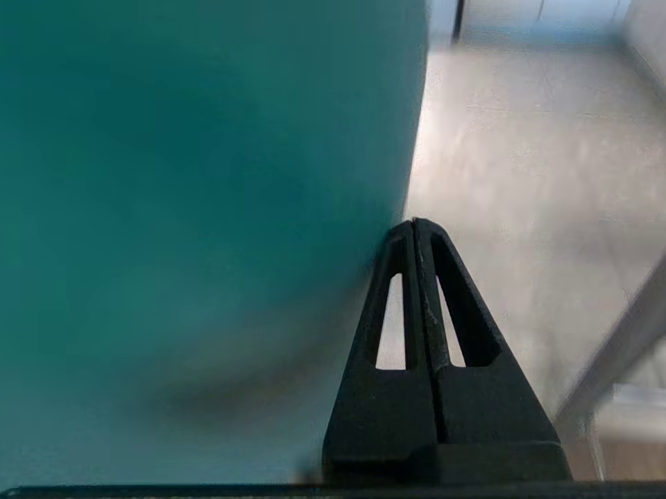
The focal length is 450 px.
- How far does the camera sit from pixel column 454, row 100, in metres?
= 1.62
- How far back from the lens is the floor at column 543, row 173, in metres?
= 1.30
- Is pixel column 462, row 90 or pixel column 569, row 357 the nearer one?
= pixel column 569, row 357
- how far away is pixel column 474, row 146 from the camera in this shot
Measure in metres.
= 1.41
